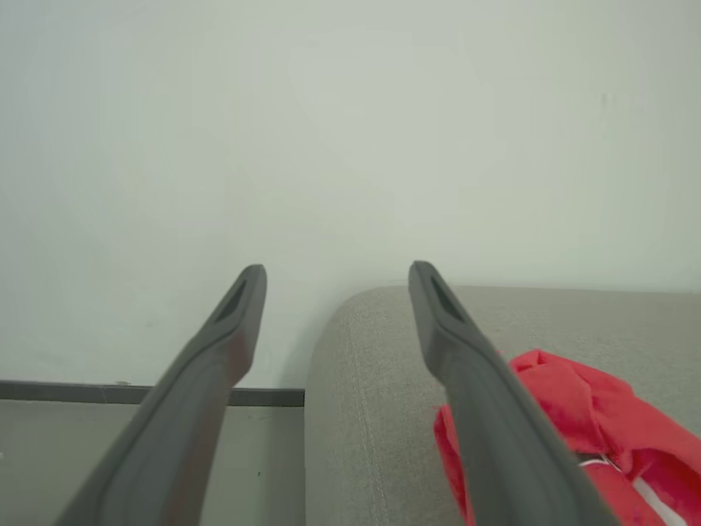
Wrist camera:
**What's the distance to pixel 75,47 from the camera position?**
33.7 centimeters.

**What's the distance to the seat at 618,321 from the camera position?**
42.1 centimeters.

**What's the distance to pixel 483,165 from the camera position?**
45.3 centimeters.

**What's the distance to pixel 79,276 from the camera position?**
47.7 centimeters.

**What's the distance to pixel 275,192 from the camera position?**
44.3 centimeters.

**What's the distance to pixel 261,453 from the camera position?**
58.9 centimeters.

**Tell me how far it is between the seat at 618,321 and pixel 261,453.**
53.5 centimeters.

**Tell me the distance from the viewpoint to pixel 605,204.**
49.5 centimeters.

